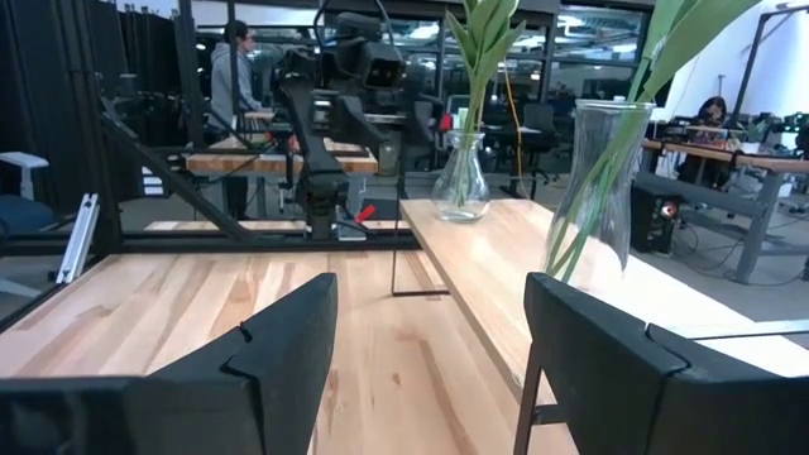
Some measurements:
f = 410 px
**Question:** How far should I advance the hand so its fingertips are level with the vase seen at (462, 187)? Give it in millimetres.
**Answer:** 367 mm

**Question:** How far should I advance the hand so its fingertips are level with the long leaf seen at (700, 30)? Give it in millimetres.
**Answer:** 142 mm

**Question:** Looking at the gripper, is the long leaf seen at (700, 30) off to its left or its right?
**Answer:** right

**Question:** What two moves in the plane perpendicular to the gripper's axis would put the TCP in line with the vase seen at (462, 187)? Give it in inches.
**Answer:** right: 2.3 in, down: 2.9 in

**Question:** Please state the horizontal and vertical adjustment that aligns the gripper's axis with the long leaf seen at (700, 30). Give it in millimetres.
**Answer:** right: 147 mm, up: 76 mm

